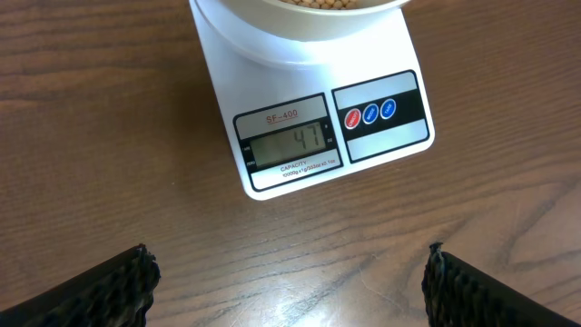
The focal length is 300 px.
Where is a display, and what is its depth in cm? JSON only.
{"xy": [300, 141], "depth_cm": 20.9}
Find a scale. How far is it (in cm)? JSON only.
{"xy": [323, 100], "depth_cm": 21.0}
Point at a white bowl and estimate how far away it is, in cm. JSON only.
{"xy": [297, 23], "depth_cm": 14.1}
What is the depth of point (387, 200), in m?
0.231
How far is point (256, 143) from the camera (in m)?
0.204
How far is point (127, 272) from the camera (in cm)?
8.5
